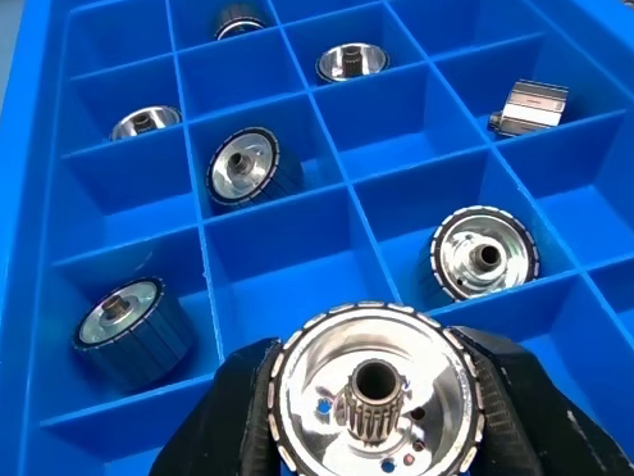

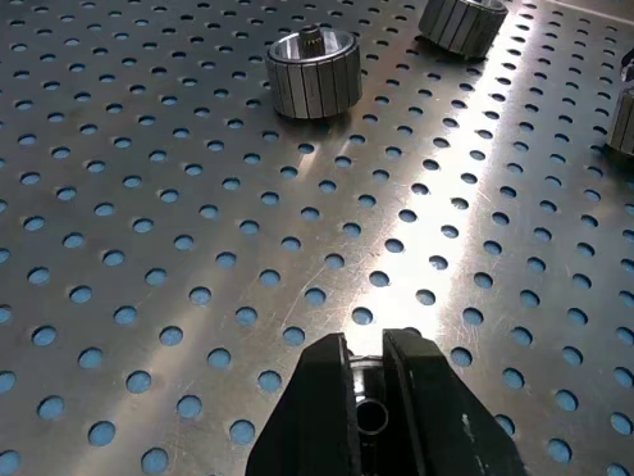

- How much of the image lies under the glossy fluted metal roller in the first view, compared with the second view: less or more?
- less
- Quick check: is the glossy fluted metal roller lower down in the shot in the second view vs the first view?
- no
